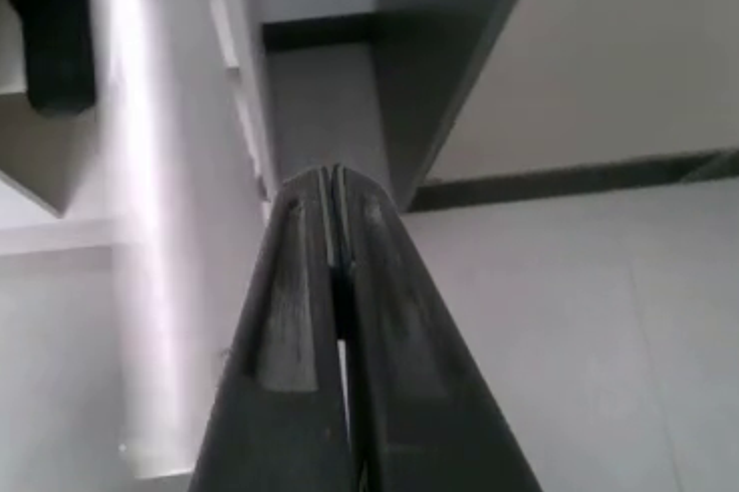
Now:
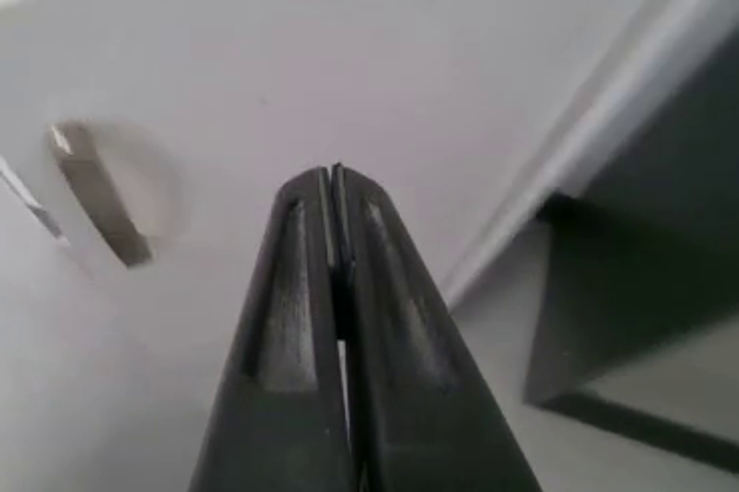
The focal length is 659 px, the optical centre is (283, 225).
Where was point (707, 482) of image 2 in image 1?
[574, 215]
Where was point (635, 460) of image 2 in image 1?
[510, 223]
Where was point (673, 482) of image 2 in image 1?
[547, 228]
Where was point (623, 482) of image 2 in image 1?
[507, 246]
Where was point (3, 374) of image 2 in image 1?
out of view
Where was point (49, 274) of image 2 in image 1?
out of view
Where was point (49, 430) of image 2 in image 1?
out of view
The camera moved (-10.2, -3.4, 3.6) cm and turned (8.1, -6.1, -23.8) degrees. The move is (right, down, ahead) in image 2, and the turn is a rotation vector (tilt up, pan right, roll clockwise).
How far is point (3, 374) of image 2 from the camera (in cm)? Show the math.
In image 1: out of view, so can't triangulate
Depth ~ 101.1 cm
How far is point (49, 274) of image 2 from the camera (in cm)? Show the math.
In image 1: out of view, so can't triangulate
Depth ~ 106.3 cm
